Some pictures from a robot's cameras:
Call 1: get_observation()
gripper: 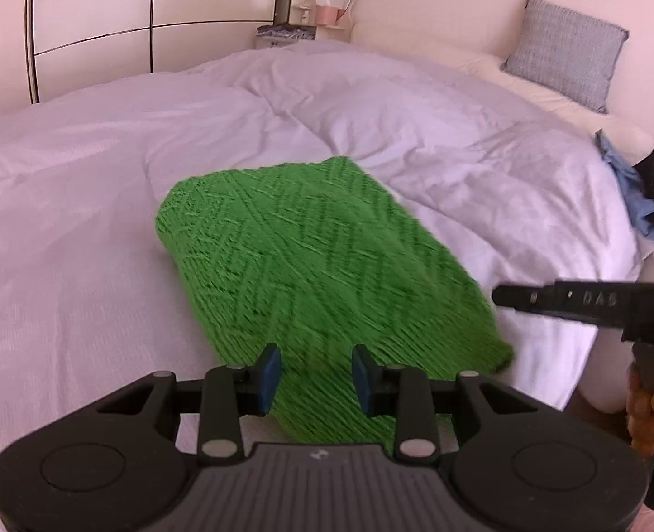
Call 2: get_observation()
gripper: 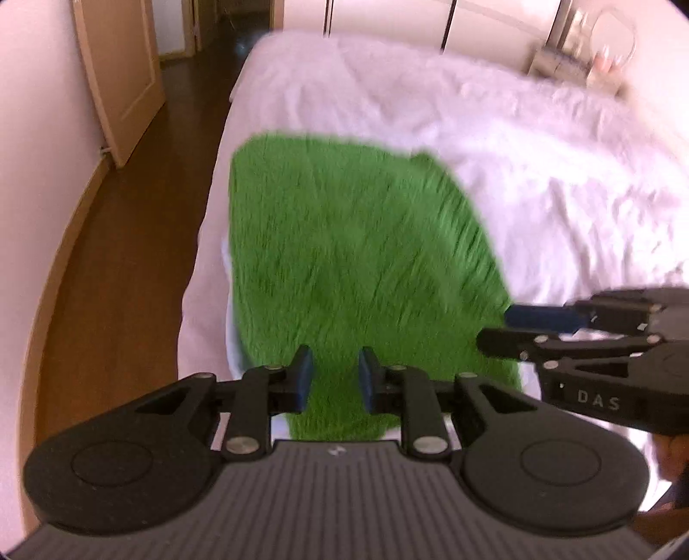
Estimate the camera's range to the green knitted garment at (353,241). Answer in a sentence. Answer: It's about 20.4 centimetres away.
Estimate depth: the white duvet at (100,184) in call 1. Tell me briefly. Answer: Roughly 40.3 centimetres.
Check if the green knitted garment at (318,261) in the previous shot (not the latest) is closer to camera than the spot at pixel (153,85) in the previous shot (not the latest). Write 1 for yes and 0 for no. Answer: 1
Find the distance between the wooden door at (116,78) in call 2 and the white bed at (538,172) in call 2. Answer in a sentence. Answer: I get 161.2 centimetres.
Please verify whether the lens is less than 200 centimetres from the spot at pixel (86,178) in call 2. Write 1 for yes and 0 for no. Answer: 1
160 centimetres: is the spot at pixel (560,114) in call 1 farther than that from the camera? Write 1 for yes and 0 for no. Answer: 0
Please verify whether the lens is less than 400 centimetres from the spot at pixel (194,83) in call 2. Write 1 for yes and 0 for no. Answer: 1
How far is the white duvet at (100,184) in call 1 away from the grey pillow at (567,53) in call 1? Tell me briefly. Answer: About 136.1 centimetres, straight-line.
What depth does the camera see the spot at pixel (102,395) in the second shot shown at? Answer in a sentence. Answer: I'd say 71.2 centimetres.
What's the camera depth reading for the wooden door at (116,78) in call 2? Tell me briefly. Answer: 97.6 centimetres from the camera.
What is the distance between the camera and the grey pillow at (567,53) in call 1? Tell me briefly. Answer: 76.6 centimetres, roughly.
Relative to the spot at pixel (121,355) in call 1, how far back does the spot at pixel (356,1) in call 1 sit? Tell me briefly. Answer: Close to 124.1 centimetres.
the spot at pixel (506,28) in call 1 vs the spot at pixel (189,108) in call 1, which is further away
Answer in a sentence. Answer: My answer is the spot at pixel (506,28) in call 1.
